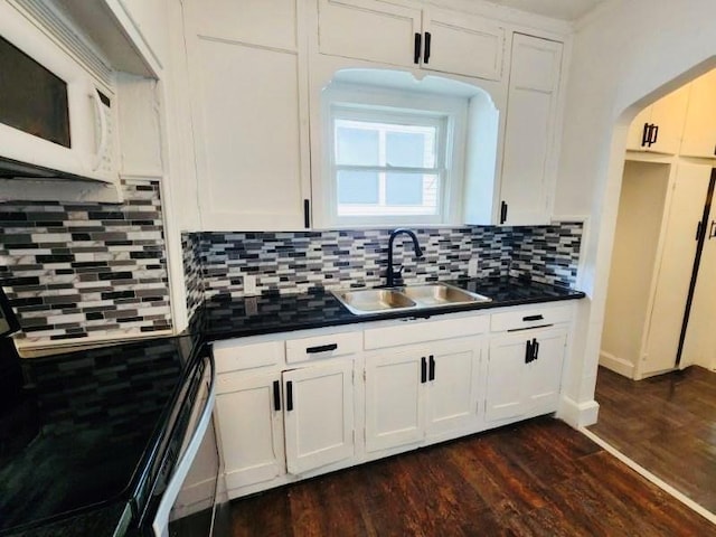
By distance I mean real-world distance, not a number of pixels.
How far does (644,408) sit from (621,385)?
0.33m

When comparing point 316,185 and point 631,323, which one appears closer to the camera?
point 316,185

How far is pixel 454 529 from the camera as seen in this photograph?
1.44 meters

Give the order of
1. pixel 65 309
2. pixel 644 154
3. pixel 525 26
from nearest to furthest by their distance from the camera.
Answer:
pixel 65 309, pixel 525 26, pixel 644 154

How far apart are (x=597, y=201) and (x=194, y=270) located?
7.73 ft

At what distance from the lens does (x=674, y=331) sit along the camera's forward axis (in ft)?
8.99

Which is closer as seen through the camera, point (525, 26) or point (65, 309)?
point (65, 309)

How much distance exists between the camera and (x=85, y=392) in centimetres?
93

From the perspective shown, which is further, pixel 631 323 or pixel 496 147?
pixel 631 323

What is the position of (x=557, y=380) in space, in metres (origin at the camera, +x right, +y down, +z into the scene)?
(1.35, 0.76, 2.15)

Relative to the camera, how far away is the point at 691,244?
261 cm

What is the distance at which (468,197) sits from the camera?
227 cm

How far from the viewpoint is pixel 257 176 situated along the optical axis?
157 cm

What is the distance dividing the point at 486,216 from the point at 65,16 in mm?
2072

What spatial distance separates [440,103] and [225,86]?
139 cm

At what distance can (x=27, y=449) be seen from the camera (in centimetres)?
69

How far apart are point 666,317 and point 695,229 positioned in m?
0.75

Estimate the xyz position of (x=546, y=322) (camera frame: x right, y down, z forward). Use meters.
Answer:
(1.20, 0.35, 2.03)

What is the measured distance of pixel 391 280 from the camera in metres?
2.15

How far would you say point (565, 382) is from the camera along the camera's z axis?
7.13ft

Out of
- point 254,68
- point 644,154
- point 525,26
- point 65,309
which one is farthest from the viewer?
point 644,154

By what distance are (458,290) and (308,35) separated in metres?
1.69

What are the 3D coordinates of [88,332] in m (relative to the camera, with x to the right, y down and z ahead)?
(-1.03, 0.25, 1.22)
